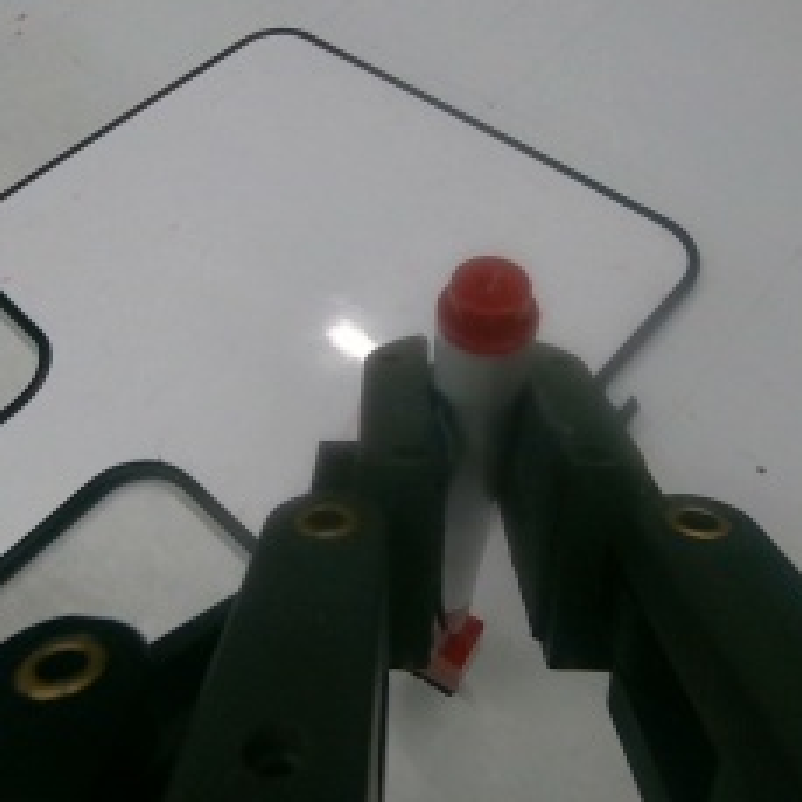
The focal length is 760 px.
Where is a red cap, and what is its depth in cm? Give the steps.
Pixel: (485, 313)
Endpoints: (439, 306), (537, 306)
Apparent size = 537 - 439 = 98 px
True size: about 1.1 cm
Depth = focal length * true size / apparent size = 760 * 1.1 / 98 = 8.5 cm
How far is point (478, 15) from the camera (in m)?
0.315
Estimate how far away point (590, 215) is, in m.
0.246
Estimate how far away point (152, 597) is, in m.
0.190
